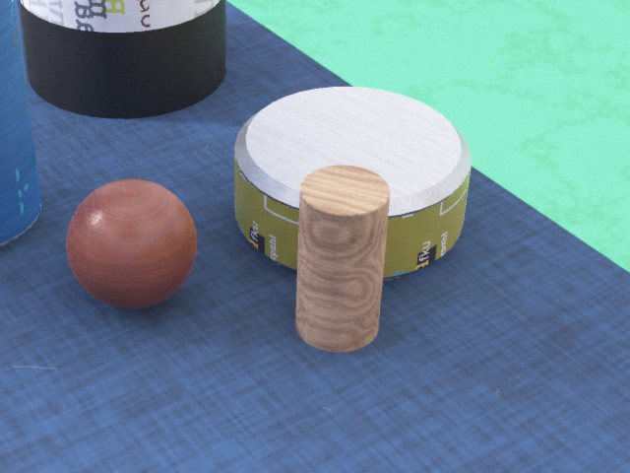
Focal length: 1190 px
Depth reading at the can near (357, 138)? Measure in cm. No need to be exact. -> It's roughly 43 centimetres from the lens.
What's the z-distance of the cylinder near (341, 256) from the camera? Measure in cm. No need to be exact. -> I'd estimate 36 centimetres.
Now find how far the ball near (131, 243) is from the cylinder near (341, 256). Measure in cm. No need to be exact. -> Just about 7 centimetres.
